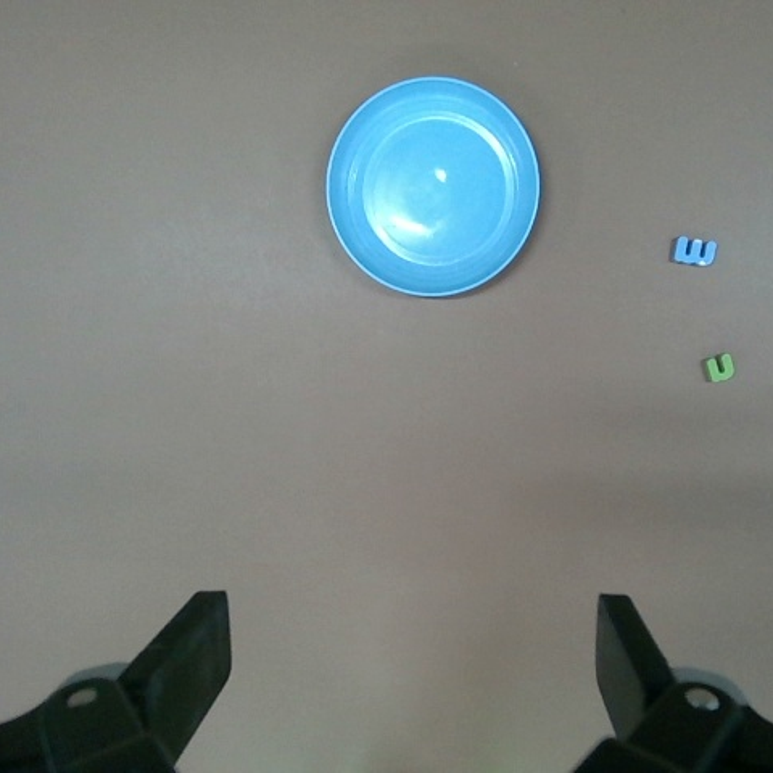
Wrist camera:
How about the blue plate, does it exceed 13 inches across? Return a boolean.
False

